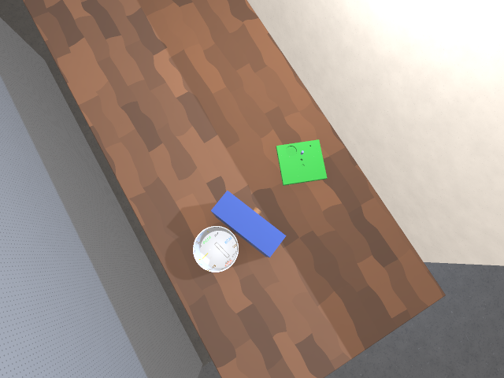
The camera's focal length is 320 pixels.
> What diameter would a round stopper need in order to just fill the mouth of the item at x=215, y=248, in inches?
4 inches
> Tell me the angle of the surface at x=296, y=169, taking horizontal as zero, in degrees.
0°
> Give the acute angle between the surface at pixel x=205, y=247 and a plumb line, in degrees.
90°
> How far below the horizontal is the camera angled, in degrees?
79°
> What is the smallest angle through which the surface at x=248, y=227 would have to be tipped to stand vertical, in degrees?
90°
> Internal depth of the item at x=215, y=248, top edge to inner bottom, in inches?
3 inches
